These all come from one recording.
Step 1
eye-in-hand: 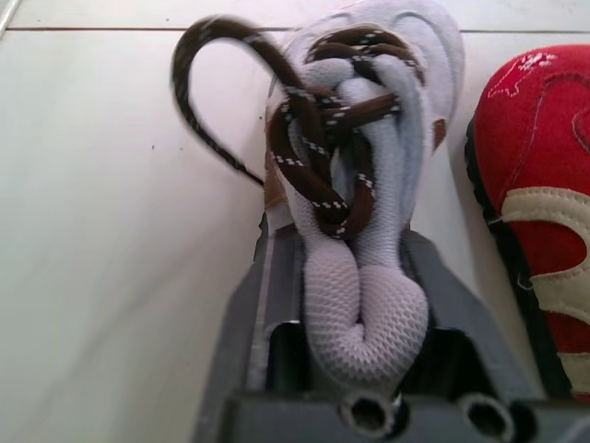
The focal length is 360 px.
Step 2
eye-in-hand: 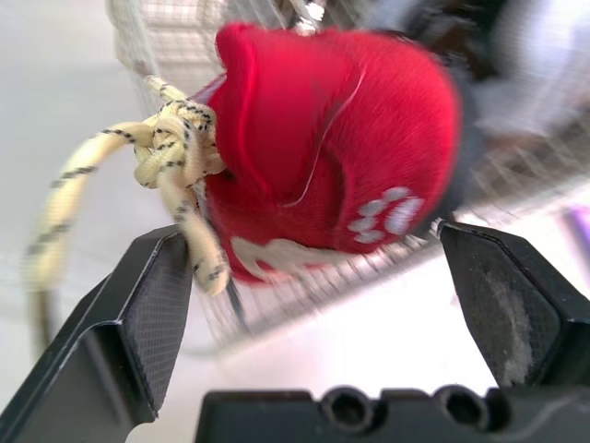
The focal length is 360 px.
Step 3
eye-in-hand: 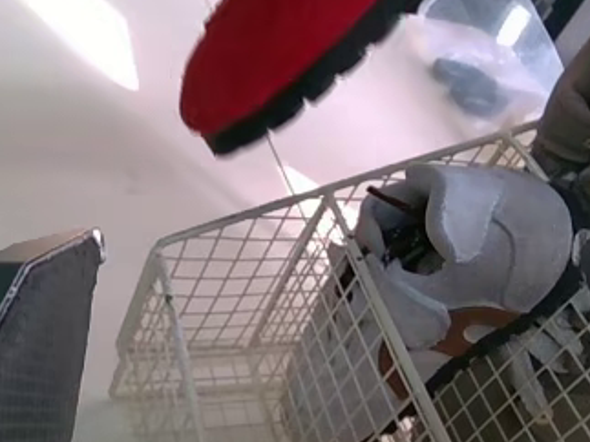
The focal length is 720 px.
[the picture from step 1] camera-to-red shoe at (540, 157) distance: 4.4 inches.
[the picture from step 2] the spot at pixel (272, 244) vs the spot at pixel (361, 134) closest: The spot at pixel (361, 134).
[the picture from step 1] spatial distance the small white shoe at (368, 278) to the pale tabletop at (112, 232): 4.0 inches.
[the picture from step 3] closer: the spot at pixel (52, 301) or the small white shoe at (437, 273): The spot at pixel (52, 301).
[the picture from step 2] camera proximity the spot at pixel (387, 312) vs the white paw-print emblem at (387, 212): The white paw-print emblem at (387, 212).
